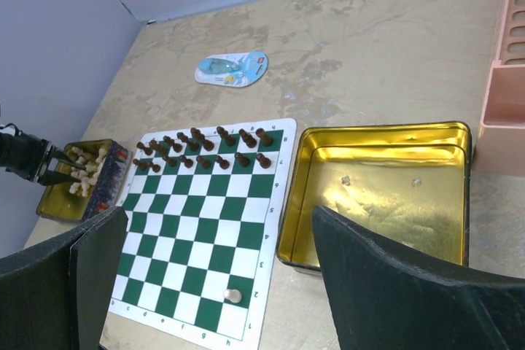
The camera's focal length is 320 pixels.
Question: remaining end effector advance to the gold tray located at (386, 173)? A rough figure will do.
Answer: 16 cm.

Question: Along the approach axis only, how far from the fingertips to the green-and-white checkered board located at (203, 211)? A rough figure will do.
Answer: 19 cm.

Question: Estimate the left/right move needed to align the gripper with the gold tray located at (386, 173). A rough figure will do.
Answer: Right 20 cm.

